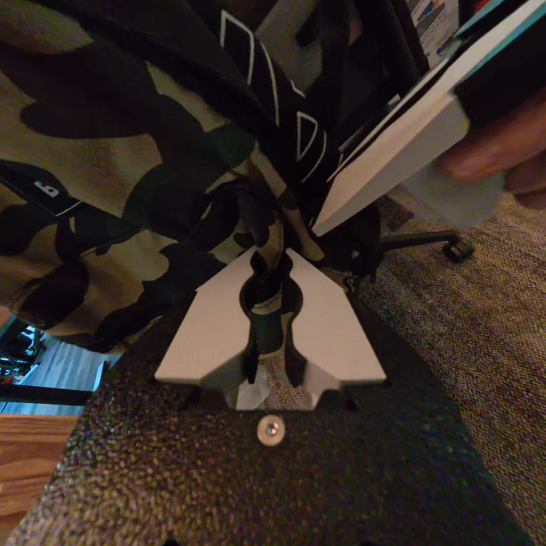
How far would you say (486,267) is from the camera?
24.54 inches

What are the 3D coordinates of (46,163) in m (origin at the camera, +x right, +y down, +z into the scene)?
(-0.082, -0.040, 0.083)

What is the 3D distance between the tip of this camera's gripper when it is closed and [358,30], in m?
0.306

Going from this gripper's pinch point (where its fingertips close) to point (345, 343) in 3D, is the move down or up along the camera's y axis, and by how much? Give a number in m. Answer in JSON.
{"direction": "down", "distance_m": 0.037}

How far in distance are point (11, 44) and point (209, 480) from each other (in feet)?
0.422

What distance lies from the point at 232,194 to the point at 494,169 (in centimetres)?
10.2

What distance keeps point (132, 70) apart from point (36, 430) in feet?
2.307

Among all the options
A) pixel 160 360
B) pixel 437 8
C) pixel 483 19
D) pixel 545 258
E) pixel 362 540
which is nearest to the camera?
pixel 362 540

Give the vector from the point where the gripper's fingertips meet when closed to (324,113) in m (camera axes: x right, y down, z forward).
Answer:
(0.061, -0.176, 0.122)

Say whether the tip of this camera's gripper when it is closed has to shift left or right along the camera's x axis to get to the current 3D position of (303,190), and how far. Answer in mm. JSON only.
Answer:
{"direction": "right", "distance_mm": 20}

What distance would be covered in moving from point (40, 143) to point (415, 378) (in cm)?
14.2

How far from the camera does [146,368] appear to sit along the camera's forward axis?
0.067 m

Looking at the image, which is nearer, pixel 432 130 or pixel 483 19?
pixel 432 130

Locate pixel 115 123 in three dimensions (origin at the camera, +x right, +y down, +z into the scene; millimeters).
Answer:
(-56, -53, 82)

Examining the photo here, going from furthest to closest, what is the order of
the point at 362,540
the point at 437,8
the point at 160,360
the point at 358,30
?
the point at 437,8
the point at 358,30
the point at 160,360
the point at 362,540

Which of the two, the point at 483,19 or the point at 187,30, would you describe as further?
the point at 483,19

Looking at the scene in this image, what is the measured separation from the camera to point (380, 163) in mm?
86

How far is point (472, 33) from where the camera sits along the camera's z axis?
0.104 m

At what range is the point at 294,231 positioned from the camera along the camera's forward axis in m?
0.135

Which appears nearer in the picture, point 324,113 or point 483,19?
point 483,19

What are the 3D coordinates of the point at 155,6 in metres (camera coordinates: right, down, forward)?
(-0.036, -0.083, 0.071)

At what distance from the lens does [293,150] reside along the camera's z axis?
13.4 centimetres

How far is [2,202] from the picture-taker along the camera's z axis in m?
0.145

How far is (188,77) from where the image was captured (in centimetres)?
8.2

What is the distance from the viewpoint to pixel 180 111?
3.35 inches

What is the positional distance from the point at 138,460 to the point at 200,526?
0.017 m

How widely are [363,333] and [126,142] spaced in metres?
0.111
